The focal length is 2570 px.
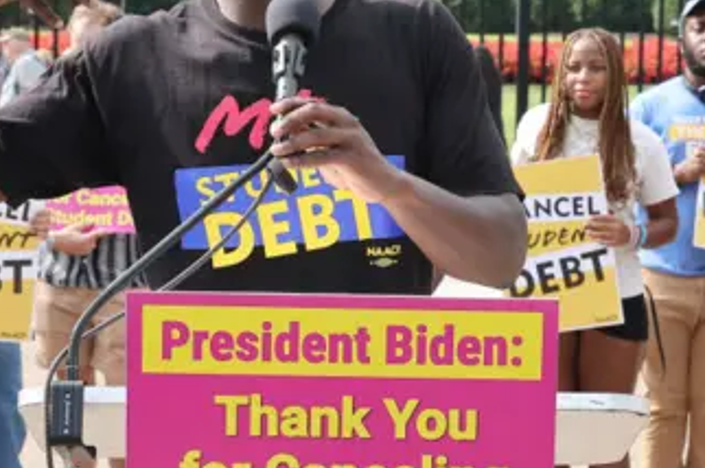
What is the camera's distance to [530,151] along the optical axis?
8651mm

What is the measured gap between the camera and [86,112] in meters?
4.13

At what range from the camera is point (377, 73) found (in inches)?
157

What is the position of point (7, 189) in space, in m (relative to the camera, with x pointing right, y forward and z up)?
(-0.55, 4.06, 0.07)

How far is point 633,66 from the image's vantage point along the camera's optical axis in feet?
112

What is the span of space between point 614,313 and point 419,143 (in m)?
4.24

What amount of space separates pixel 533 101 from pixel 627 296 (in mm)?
30316

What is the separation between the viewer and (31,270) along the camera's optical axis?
8221mm

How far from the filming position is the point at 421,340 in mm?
3516

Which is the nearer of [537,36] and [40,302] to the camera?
[40,302]

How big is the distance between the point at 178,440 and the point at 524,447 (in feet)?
1.56

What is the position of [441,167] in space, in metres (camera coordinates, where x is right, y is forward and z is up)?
(0.14, 4.00, 0.10)

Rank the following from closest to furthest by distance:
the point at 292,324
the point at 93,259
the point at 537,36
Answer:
the point at 292,324
the point at 93,259
the point at 537,36

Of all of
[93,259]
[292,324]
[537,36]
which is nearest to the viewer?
[292,324]

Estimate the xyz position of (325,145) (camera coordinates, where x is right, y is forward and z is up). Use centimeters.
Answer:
(-4, 339, 12)

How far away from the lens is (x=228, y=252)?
3943 millimetres

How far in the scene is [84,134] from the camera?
414 cm

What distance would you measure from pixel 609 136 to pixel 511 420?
16.5ft

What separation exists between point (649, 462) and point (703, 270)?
0.70 metres

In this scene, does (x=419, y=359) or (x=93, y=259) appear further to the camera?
(x=93, y=259)

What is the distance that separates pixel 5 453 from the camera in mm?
7552

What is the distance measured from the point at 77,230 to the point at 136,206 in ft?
15.1

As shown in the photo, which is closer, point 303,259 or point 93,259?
point 303,259
